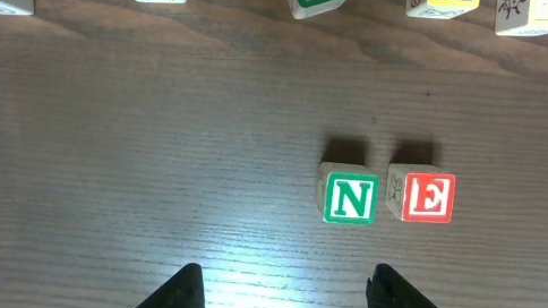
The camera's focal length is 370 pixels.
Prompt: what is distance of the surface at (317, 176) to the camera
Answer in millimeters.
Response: 234

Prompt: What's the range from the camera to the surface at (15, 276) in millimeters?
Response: 238

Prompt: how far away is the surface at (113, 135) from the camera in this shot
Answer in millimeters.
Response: 226

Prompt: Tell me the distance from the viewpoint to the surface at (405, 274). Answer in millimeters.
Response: 253

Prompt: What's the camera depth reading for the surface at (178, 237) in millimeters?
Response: 239

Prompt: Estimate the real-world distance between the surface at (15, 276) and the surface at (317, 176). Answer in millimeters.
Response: 205

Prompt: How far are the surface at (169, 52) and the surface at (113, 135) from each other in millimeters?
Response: 61

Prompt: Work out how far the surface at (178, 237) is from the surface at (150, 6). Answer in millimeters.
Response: 142

